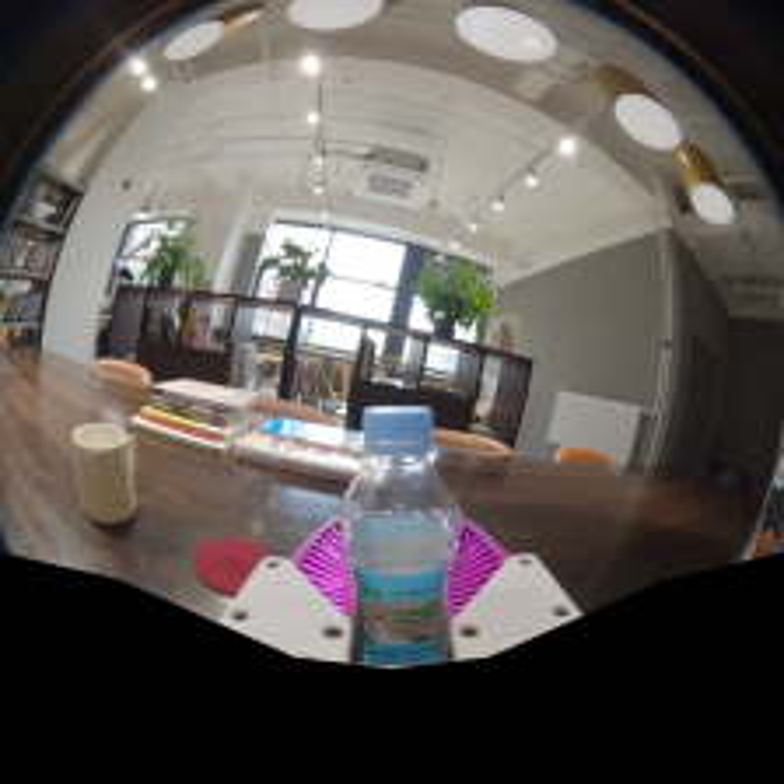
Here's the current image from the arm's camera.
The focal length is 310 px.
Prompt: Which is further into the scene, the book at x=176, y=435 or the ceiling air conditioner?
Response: the ceiling air conditioner

